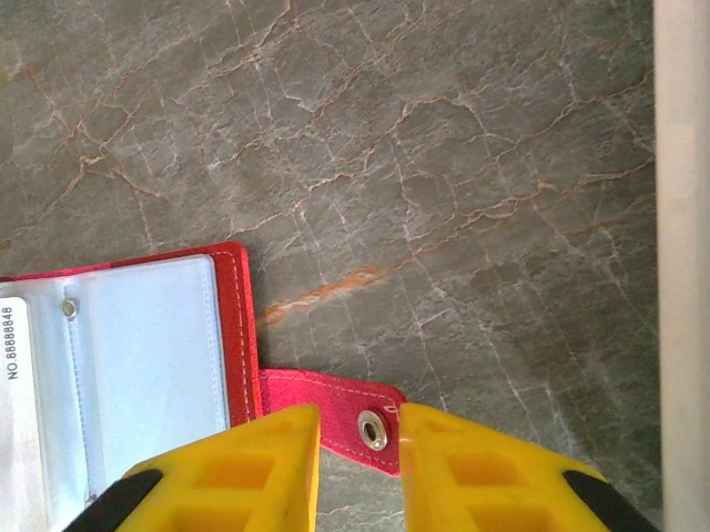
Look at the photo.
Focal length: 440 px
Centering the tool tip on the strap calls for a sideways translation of 0.008 m left.
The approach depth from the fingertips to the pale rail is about 0.019 m.
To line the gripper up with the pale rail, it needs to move 0.072 m right.
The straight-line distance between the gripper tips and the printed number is 0.130 m.
